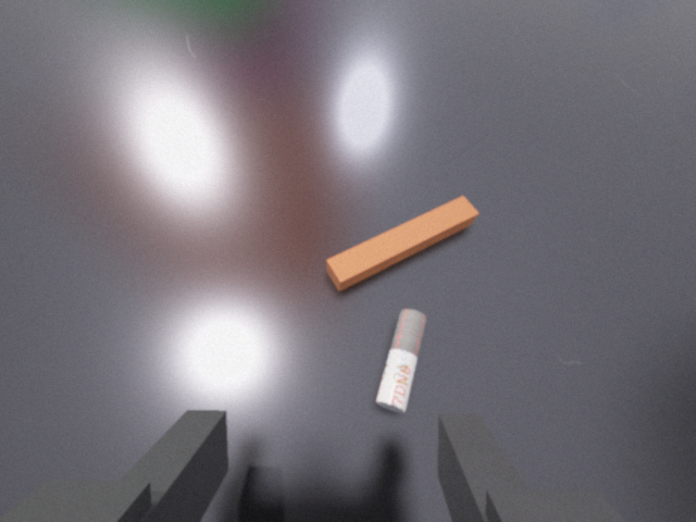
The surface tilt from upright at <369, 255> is 90 deg.
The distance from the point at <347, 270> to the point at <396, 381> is 2.5 inches.
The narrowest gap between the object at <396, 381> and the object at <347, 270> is 1.2 inches.
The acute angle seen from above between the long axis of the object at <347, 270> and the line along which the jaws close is 32 deg.
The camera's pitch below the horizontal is 60 deg.
